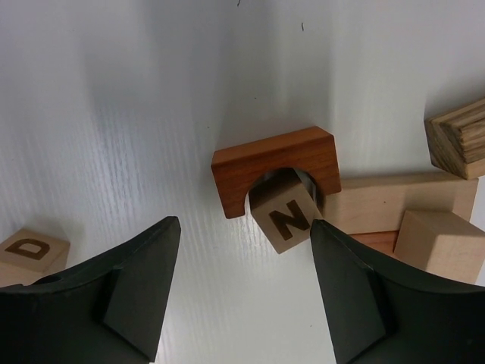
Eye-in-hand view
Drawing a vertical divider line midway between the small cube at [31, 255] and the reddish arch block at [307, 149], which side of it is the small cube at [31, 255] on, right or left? Left.
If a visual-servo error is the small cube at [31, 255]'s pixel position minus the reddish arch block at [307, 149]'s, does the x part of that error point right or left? Left.
